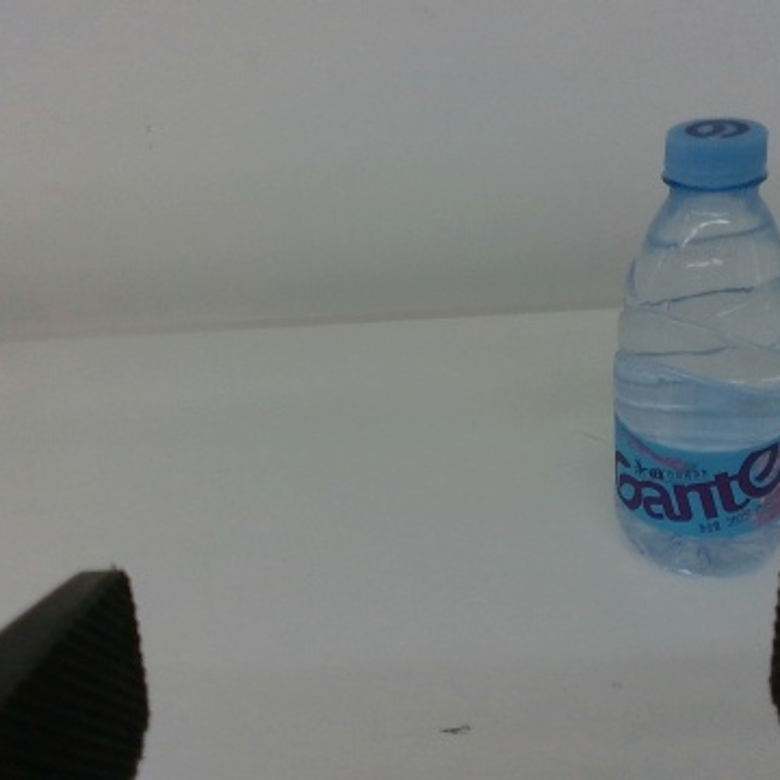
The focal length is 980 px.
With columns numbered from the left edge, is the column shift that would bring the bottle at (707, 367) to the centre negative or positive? negative
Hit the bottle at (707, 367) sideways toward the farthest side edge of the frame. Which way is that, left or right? left
